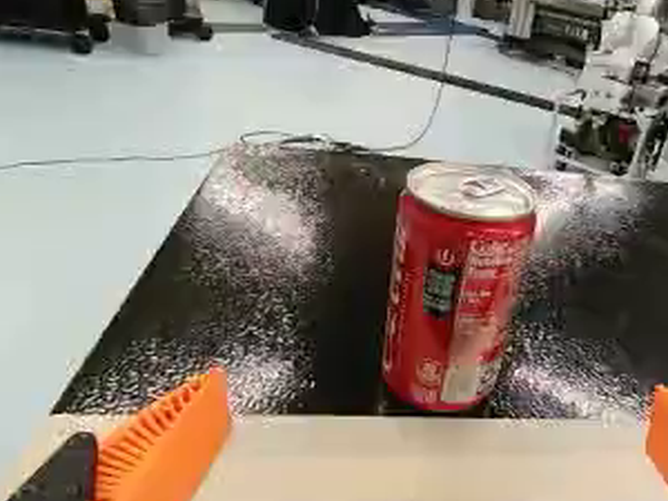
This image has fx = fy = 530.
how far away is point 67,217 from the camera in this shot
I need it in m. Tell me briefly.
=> Around 2.04 meters.
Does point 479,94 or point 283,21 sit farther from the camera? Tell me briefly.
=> Looks like point 283,21.
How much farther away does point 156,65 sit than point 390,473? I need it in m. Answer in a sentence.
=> My estimate is 3.76 meters.
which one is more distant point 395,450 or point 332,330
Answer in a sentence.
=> That's point 332,330.
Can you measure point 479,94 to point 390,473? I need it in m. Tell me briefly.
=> Around 4.32 meters, point to point.
